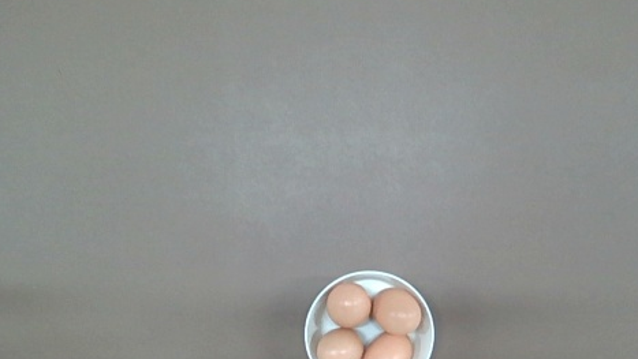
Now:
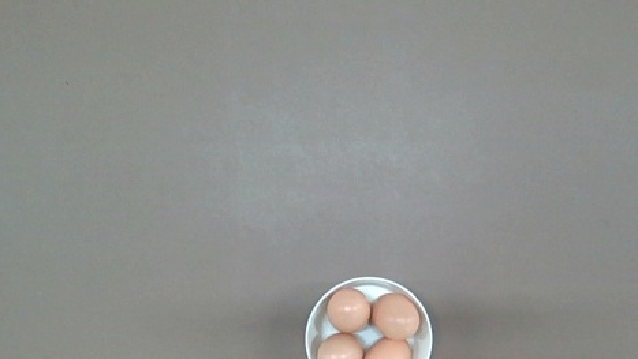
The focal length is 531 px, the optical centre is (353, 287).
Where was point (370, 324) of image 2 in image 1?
[371, 319]
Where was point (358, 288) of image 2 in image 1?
[359, 282]
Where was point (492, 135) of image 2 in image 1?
[495, 126]
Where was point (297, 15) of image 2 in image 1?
[295, 3]
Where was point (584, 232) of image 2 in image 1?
[589, 225]
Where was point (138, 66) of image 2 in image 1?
[133, 55]
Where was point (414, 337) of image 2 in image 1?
[416, 333]
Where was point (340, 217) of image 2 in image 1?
[340, 210]
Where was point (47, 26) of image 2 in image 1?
[39, 14]
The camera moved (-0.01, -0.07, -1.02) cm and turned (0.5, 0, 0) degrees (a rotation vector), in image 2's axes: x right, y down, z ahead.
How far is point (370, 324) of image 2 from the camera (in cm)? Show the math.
In image 1: (371, 319)
Lens distortion: small
Without the rotation = (371, 319) rotated by (-0.5, 0, 0) degrees = (371, 324)
Disparity in x = 371 - 370 = 1 px, too small to triangulate
Depth: about 52.1 cm
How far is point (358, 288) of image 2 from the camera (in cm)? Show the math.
In image 1: (359, 282)
Lens distortion: small
Without the rotation = (359, 282) rotated by (-0.5, 0, 0) degrees = (359, 287)
Disparity in x = 359 - 358 = 1 px, too small to triangulate
Depth: about 51.8 cm
